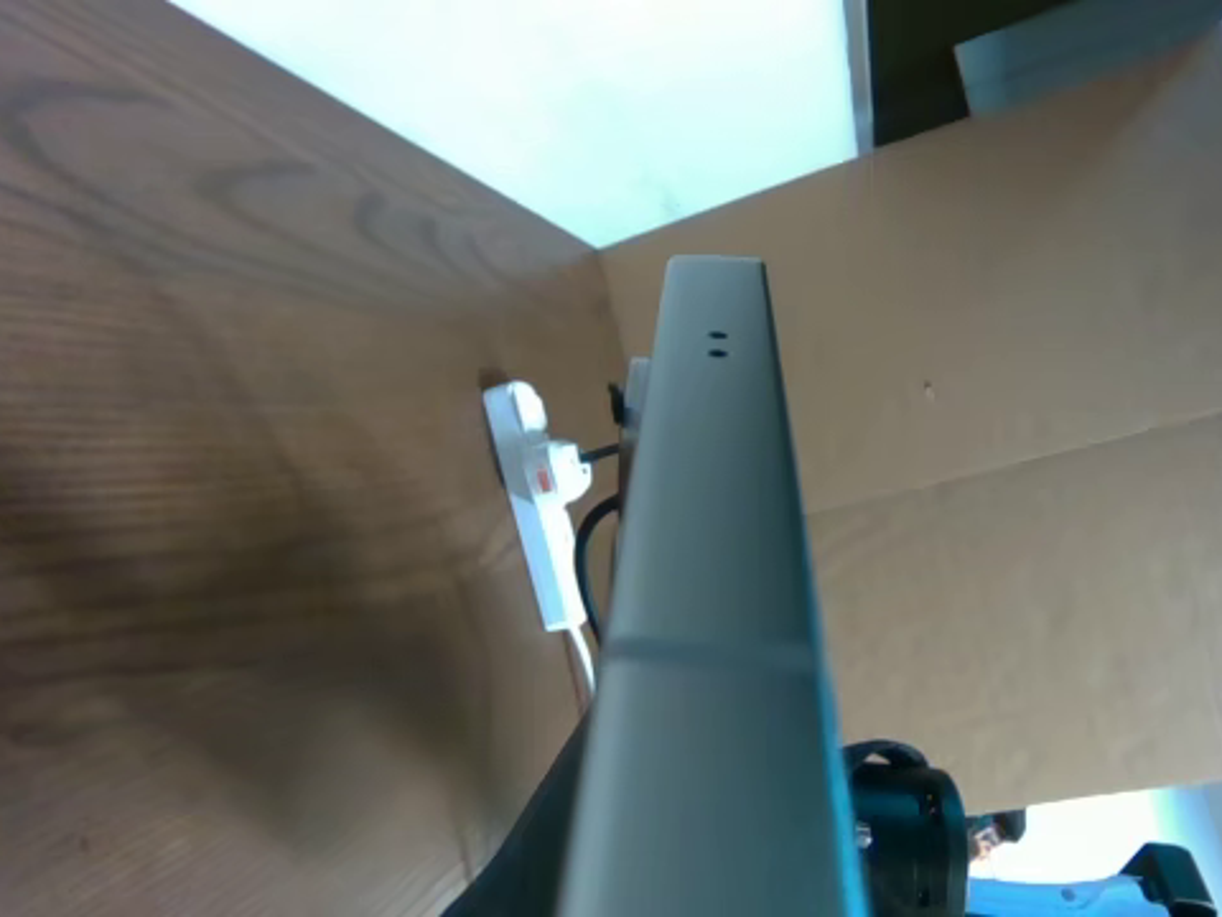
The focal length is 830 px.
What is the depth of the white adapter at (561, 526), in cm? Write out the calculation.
Actual size ~ 19.8 cm
Edges: (522, 384), (585, 612)
Size in the image = sqrt((585 - 522)**2 + (612 - 384)**2) = 237 px
Depth = focal length * actual size / size in the image = 830 * 19.8 / 237 = 69.3 cm
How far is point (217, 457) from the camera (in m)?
0.394
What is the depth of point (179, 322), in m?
0.391
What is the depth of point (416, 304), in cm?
61.3
